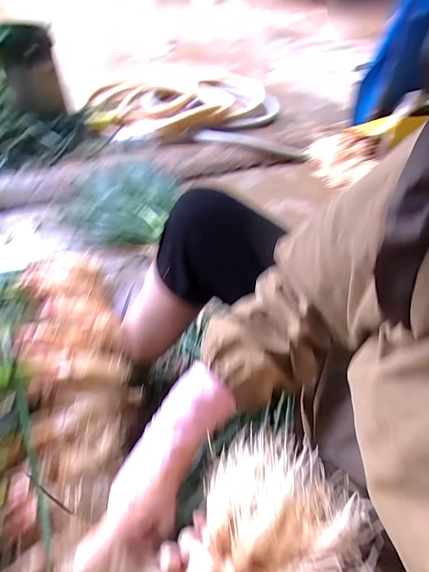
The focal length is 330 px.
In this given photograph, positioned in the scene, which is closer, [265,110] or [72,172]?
[72,172]

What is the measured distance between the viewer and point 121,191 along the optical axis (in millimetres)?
1072

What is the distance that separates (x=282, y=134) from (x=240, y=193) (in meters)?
0.413

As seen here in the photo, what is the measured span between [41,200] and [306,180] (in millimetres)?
1050

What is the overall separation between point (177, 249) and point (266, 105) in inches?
53.83

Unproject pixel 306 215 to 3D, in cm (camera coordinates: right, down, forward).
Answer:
(35.7, -27.4, 127.3)

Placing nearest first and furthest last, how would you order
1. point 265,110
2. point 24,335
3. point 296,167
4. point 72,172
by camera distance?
point 24,335
point 72,172
point 296,167
point 265,110

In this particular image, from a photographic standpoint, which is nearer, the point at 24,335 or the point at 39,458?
the point at 39,458

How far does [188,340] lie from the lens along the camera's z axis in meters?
0.843

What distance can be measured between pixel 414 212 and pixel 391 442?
0.489 feet

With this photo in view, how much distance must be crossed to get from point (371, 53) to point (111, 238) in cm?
176.7

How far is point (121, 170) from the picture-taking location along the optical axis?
1.202 metres

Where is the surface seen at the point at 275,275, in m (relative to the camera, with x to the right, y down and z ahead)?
(0.070, -0.013, 0.379)

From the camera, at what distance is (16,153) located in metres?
1.327

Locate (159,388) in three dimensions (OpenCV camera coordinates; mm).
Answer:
(-113, 211, 673)

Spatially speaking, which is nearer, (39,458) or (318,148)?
(39,458)

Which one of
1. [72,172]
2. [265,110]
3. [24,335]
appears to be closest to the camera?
[24,335]

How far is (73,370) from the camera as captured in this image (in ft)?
1.682

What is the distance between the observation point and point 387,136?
1172 mm

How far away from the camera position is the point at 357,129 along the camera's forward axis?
49.71 inches

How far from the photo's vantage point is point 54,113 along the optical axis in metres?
1.532

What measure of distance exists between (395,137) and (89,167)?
1150 millimetres

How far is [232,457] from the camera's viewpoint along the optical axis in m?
0.319
